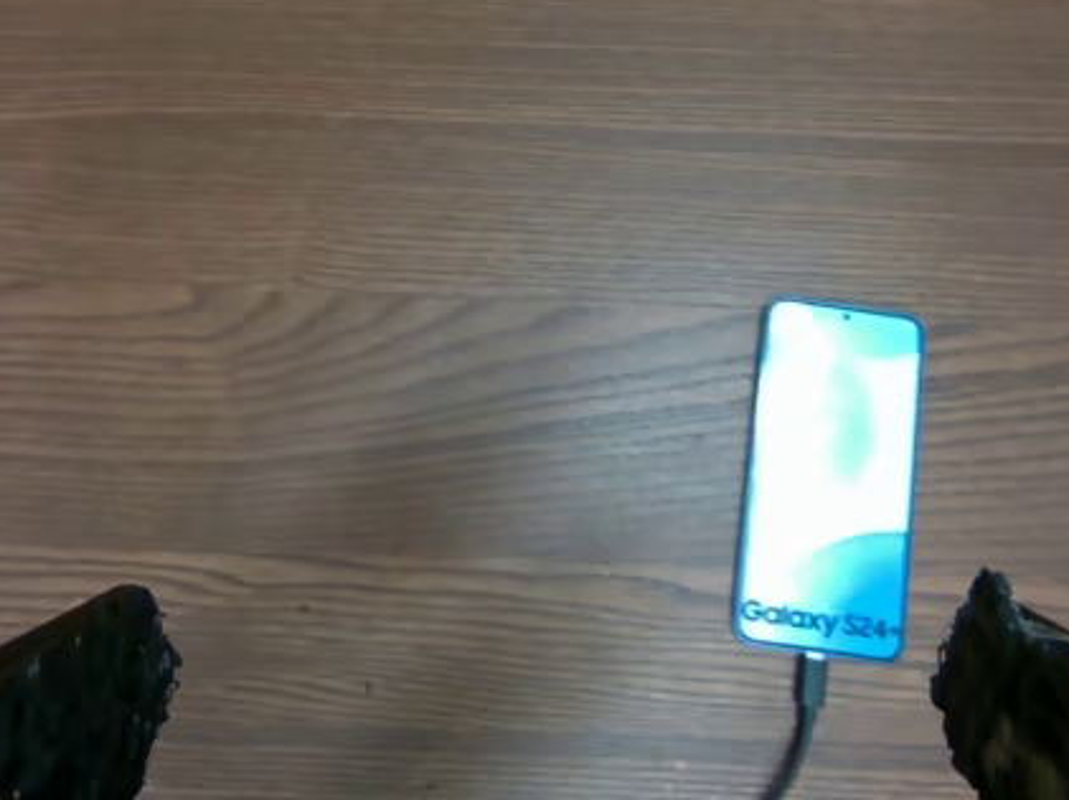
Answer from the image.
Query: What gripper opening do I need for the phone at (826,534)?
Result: ~7.7 centimetres
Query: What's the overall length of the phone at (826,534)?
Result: ~15.8 centimetres
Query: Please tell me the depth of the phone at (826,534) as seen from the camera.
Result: ~37.2 centimetres
